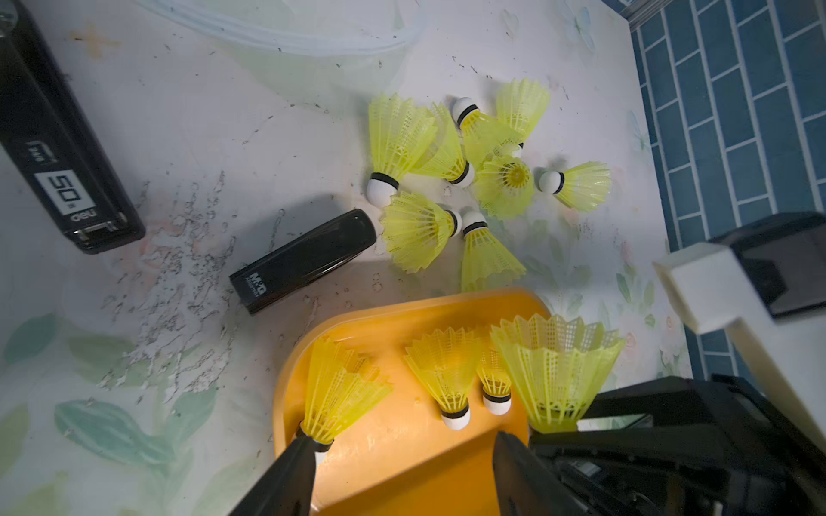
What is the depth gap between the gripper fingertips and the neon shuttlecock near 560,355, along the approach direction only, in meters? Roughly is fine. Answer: The forward distance from the fingertips along the approach axis to the neon shuttlecock near 560,355 is 0.06 m.
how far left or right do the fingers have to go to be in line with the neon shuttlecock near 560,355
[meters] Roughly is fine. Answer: The lateral move that lines the hand up with the neon shuttlecock near 560,355 is 0.09 m to the right.
